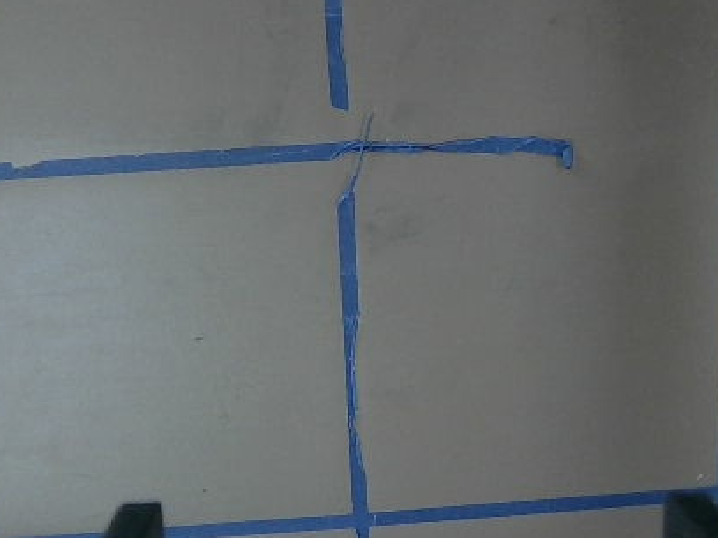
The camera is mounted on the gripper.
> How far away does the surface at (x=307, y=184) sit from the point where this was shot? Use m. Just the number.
0.476
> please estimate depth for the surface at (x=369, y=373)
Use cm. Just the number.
51.1
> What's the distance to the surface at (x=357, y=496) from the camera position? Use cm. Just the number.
53.4
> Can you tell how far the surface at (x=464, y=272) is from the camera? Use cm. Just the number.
49.7
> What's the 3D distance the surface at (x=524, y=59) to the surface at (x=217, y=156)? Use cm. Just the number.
18.5
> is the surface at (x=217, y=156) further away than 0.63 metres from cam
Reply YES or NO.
NO.
